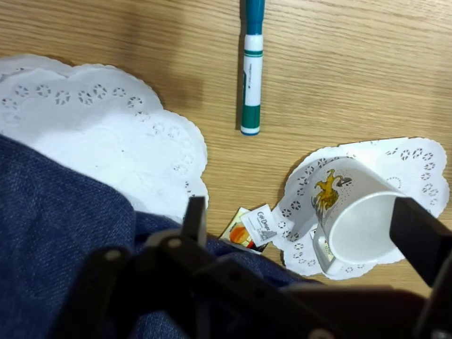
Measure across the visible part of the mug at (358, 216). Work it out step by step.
Actual span ≈ 11.4 cm
Endpoints: (356, 160), (361, 263)
Span in the image = √((361 - 356)² + (263 - 160)²) = 103 px
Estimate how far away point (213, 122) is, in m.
0.361
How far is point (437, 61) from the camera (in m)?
0.366
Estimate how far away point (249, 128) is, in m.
0.352
